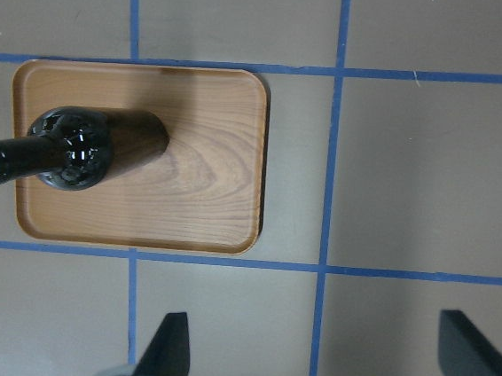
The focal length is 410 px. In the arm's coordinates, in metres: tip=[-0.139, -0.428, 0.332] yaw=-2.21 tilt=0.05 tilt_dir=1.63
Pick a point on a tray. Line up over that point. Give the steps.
Tray: at (215, 191)
Spot straight below the gripper: (300, 182)
Gap right in the image ≈ -0.103 m
Gap up in the image ≈ -0.009 m
Image right, in the arm's axes = (cos(yaw), sin(yaw)) = (cos(-2.21), sin(-2.21)) = (-0.597, -0.803)
Image up, in the arm's axes = (-sin(yaw), cos(yaw)) = (0.803, -0.597)
Move = gap right × image right + gap up × image up = -0.103 × (-0.597, -0.803) + (-0.009) × (0.803, -0.597) = (0.054, 0.088) m
Goal = tip + move = (-0.139, -0.428) + (0.054, 0.088) = (-0.085, -0.340) m
Distance to move = √(0.054² + 0.088²) = 0.103 m
Already lined up (within 0.02 m)? 0.103 ≥ 0.02, so no
